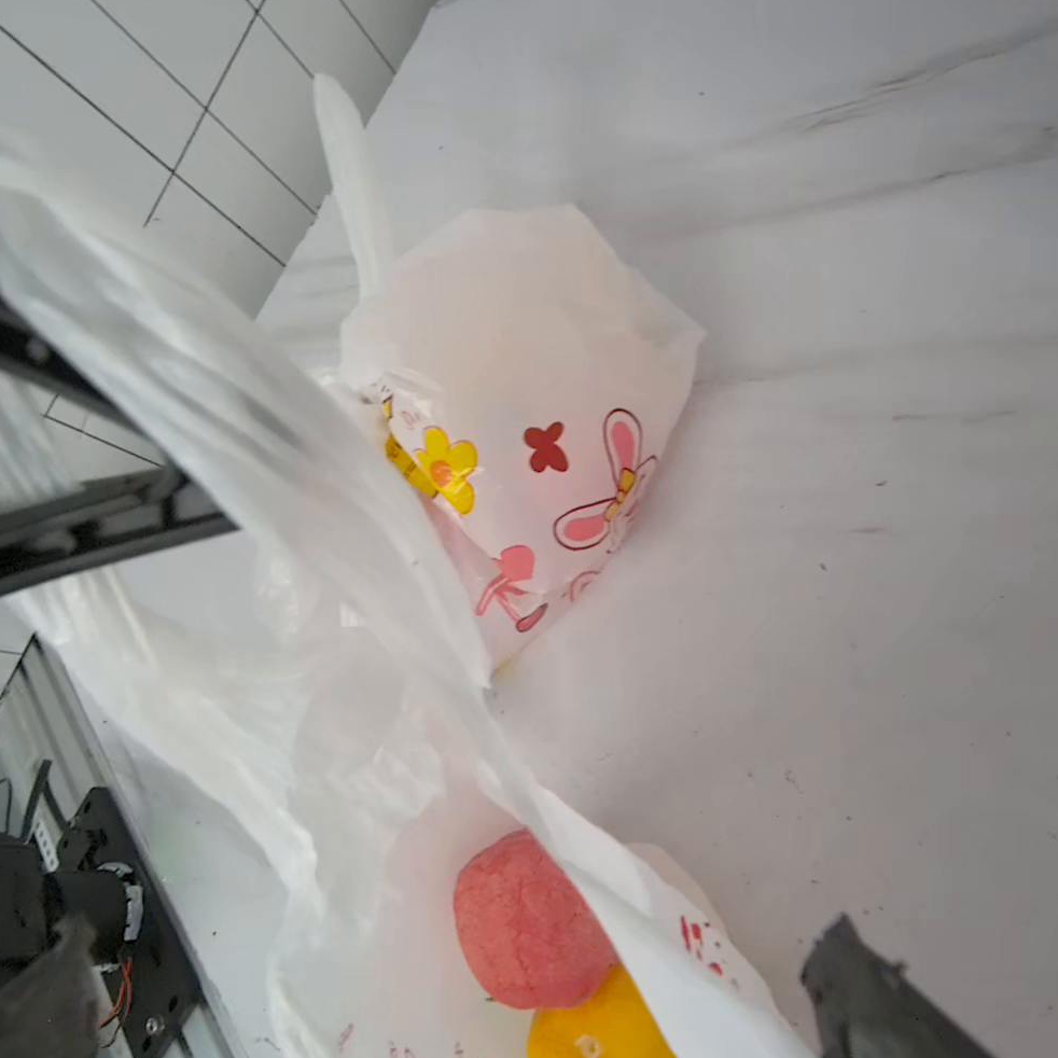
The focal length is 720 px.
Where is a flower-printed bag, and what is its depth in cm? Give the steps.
Pixel: (517, 356)
Edge pixels: (360, 396), (616, 258)
Size in pixels = √((616 - 360)² + (396 - 258)²) = 291 px
Actual size ≈ 13.9 cm
Distance from the camera = focal length · actual size / size in pixels = 720 · 13.9 / 291 = 34.4 cm
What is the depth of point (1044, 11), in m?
0.351
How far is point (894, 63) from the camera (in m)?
0.385
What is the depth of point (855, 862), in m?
0.304
